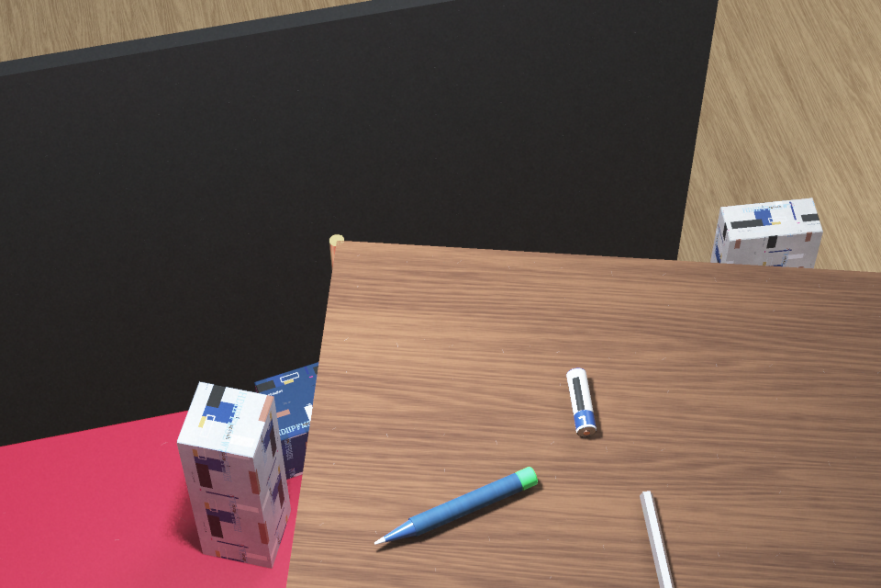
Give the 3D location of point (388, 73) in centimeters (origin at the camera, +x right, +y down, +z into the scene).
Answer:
(-5.6, -23.8, 194.6)

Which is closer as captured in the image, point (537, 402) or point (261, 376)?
point (537, 402)

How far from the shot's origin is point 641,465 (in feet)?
4.153

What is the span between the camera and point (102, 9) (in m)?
3.274

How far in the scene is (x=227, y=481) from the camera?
1537 millimetres

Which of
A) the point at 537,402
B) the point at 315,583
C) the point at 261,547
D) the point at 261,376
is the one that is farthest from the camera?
the point at 261,376

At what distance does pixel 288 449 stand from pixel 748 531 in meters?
0.556

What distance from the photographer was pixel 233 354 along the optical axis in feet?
7.514

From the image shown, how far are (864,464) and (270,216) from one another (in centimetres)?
98.5

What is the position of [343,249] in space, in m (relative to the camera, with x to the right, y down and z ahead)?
(-0.074, -0.034, 1.382)

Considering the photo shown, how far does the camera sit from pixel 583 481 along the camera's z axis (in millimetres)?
1258

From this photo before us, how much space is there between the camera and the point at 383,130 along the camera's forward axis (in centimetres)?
201.8

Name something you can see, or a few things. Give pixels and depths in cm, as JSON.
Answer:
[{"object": "battery", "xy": [581, 402], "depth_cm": 128.0}, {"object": "box", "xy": [235, 473], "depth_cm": 152.2}]

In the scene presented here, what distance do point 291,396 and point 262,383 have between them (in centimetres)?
3.1

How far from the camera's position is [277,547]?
165.5 centimetres

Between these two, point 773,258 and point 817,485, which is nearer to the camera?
point 817,485

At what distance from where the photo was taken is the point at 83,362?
2233 mm

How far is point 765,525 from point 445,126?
89.7 cm
